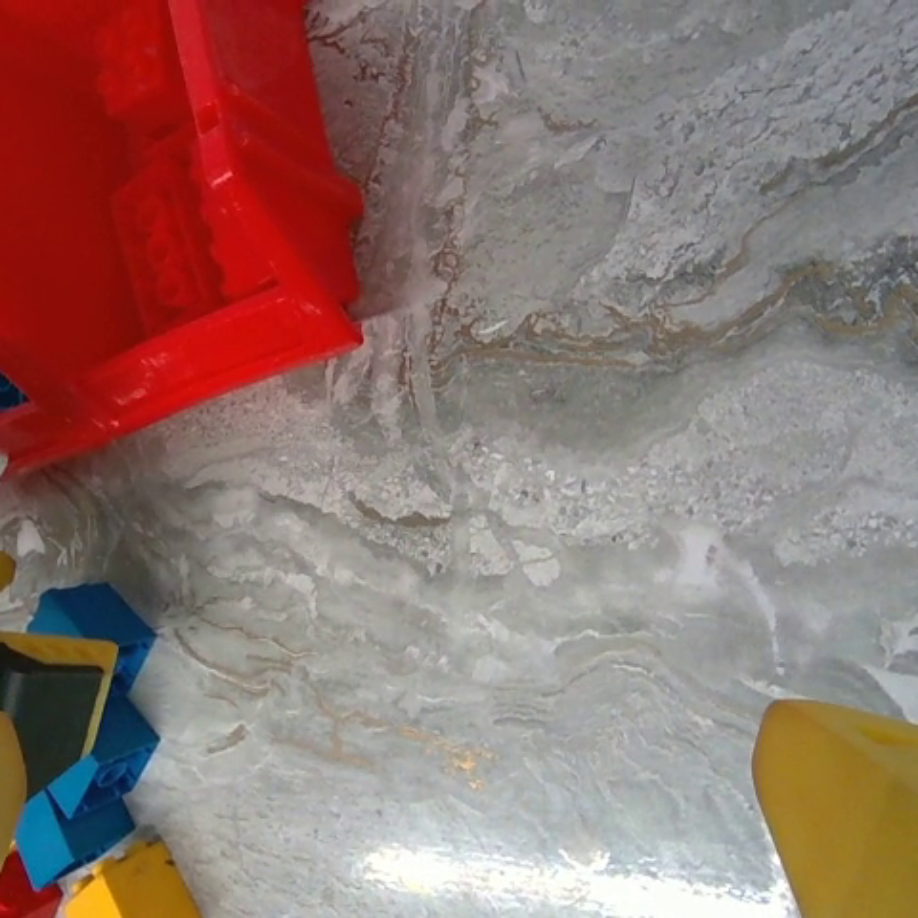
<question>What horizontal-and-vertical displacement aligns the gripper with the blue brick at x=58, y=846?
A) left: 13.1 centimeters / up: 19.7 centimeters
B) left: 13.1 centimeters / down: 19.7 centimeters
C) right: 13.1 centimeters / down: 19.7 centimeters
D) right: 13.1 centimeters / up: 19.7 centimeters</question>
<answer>B)</answer>
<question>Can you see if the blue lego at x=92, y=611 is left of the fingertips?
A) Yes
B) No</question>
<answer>A)</answer>
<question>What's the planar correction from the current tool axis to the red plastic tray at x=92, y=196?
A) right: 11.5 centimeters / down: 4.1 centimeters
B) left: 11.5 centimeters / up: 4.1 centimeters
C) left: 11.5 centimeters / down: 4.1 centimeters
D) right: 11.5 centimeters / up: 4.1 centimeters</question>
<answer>B)</answer>
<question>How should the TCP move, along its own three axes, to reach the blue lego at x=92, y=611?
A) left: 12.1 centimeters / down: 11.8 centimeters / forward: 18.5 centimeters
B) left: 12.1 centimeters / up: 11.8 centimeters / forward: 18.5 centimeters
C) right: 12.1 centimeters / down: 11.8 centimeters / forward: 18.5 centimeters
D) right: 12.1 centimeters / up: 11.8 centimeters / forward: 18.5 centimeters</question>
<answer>A)</answer>
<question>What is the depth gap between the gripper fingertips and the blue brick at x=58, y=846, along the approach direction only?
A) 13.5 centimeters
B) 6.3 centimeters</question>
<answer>A)</answer>
